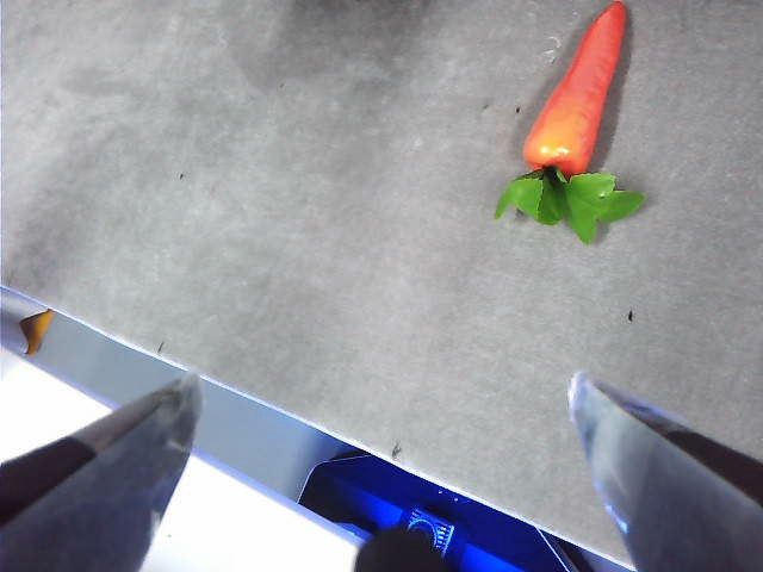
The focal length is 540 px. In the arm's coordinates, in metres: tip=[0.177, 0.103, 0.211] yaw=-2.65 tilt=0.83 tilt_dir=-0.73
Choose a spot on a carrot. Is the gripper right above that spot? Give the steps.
Carrot: pixel (560, 142)
Going straight down, the gripper lands at: (510, 460)
Offset right in the image ≈ 0.050 m
Offset up in the image ≈ 0.178 m
Image right, in the arm's axes = (cos(yaw), sin(yaw)) = (cos(-2.65), sin(-2.65)) = (-0.882, -0.472)
Image up, in the arm's axes = (-sin(yaw), cos(yaw)) = (0.472, -0.882)
Move = offset right · image right + offset up · image up = 0.050 · (-0.882, -0.472) + 0.178 · (0.472, -0.882) = (0.040, -0.181) m
Goal = tip + move = (0.177, 0.103) + (0.040, -0.181) = (0.217, -0.078) m
Length of the move = √(0.040² + (-0.181)²) = 0.185 m
Lined up (within 0.02 m)? 0.185 ≥ 0.02, so no
